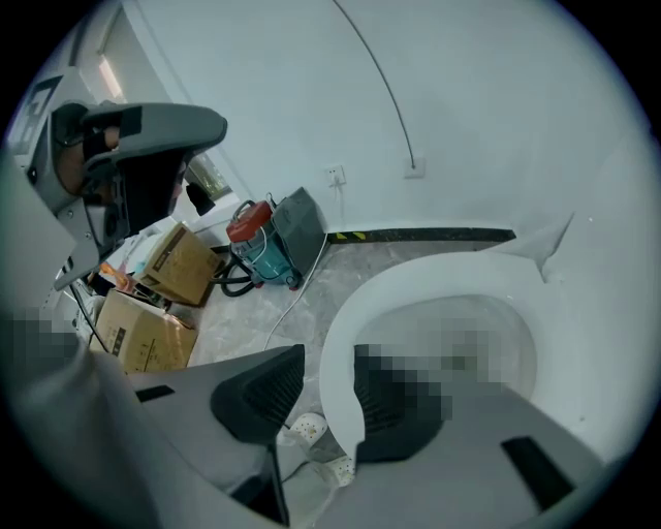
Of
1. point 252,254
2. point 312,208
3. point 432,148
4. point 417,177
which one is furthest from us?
point 312,208

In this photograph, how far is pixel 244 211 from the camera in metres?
0.68

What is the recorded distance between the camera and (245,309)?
89.5 centimetres

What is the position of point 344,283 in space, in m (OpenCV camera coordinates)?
(0.069, 0.095, 0.779)

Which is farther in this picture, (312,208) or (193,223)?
(193,223)

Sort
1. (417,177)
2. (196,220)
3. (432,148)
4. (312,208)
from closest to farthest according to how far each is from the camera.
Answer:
1. (432,148)
2. (417,177)
3. (312,208)
4. (196,220)

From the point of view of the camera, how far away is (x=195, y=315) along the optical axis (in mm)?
1034

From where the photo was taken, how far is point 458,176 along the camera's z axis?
0.49 meters

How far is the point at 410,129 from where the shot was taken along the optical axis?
1.382 ft

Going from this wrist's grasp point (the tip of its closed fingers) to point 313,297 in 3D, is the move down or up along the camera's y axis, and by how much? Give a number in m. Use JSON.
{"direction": "down", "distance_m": 0.113}

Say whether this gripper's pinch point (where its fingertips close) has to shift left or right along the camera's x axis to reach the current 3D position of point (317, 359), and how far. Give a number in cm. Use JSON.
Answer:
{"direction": "left", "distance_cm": 4.9}

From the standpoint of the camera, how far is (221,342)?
31.59 inches

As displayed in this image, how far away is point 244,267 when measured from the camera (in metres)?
0.98

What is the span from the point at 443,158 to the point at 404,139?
0.17 meters

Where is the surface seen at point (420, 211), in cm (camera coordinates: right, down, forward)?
(43.5, -25.9, 67.2)

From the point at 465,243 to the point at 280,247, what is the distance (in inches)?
37.77

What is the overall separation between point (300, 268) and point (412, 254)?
1.890ft

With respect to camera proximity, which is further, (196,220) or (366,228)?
(196,220)

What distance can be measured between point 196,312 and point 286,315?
956mm

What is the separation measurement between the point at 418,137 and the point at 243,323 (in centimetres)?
124.9

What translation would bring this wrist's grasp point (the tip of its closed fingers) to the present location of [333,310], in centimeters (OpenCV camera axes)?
(1.8, 16.1, 60.6)

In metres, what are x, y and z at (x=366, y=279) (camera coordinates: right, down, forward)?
(0.173, 0.072, 0.752)

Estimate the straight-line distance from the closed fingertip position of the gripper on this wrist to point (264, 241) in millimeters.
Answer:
637

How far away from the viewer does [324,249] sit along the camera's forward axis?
960 millimetres

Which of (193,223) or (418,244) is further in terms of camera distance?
(193,223)

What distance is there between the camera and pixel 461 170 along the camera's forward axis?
18.44 inches

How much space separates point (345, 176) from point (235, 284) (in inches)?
41.00
